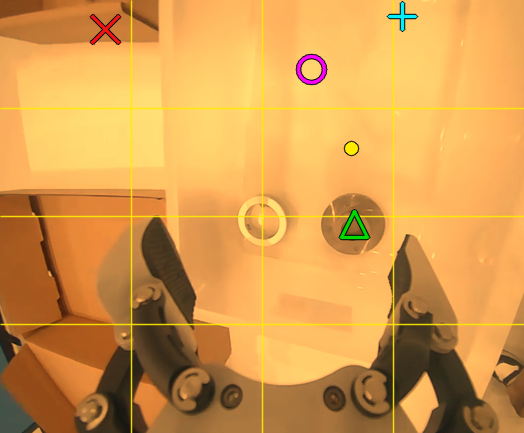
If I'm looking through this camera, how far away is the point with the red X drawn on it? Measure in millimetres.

About 221 millimetres.

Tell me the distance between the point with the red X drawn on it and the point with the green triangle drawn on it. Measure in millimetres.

About 283 millimetres.

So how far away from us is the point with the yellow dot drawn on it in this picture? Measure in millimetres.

About 212 millimetres.

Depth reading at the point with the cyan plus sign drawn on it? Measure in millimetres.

About 179 millimetres.

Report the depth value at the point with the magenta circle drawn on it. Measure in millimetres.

About 208 millimetres.

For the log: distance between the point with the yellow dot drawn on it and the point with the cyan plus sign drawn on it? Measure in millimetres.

About 104 millimetres.

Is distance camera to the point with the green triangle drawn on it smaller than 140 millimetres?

No.

